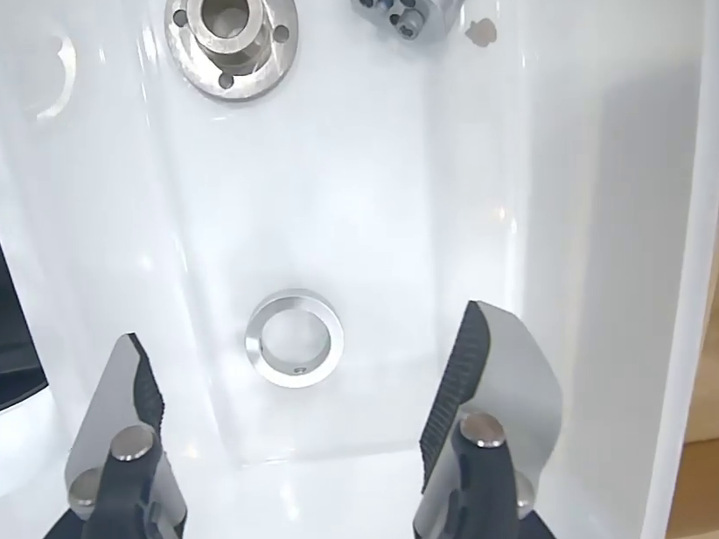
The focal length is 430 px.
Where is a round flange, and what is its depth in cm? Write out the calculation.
Location: (231, 24)
Edge pixels: (165, 25), (297, 25)
Apparent span = 297 − 165 = 132 px
Actual span ≈ 5.6 cm
Distance = focal length × actual span ÷ apparent span = 430 × 5.6 ÷ 132 = 18.2 cm
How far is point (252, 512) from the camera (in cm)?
25.3
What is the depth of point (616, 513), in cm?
17.2
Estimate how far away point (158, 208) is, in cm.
20.1
